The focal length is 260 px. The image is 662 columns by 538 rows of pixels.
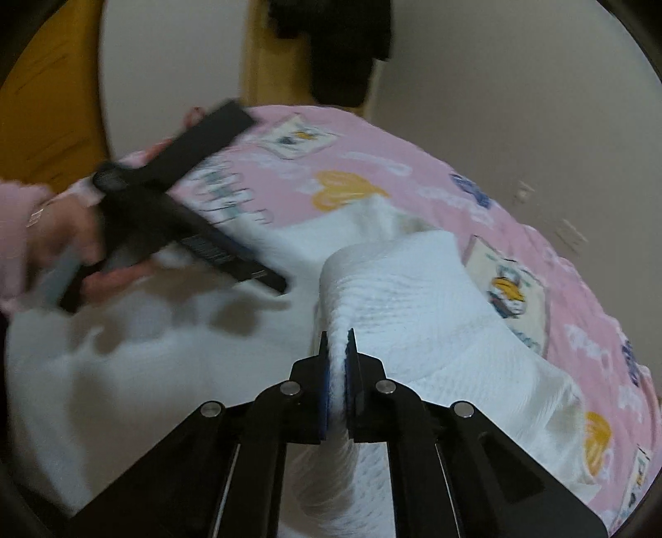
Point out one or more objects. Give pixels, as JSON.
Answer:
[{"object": "white garment", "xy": [396, 298]}]

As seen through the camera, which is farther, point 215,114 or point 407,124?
point 407,124

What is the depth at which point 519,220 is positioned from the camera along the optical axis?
103.9 cm

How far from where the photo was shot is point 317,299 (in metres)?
0.232

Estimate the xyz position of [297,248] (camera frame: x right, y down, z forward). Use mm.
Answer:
(-37, -26, 258)

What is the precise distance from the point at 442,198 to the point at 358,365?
1.250 feet

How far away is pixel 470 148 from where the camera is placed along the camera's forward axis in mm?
1126

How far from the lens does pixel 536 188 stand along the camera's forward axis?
35.04 inches

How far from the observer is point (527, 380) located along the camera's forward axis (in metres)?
0.171

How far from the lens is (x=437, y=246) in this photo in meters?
0.228

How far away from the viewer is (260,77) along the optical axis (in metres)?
1.030

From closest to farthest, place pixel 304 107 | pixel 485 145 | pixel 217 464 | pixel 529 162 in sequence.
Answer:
1. pixel 217 464
2. pixel 304 107
3. pixel 529 162
4. pixel 485 145

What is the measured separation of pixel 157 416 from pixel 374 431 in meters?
0.174

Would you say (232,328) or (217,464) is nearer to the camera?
(217,464)

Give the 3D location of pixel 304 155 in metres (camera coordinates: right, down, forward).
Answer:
(-0.054, -0.219, 0.429)

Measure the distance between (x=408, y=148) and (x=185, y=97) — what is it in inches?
47.84

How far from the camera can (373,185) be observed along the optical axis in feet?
1.245

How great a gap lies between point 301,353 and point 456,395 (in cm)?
12.5
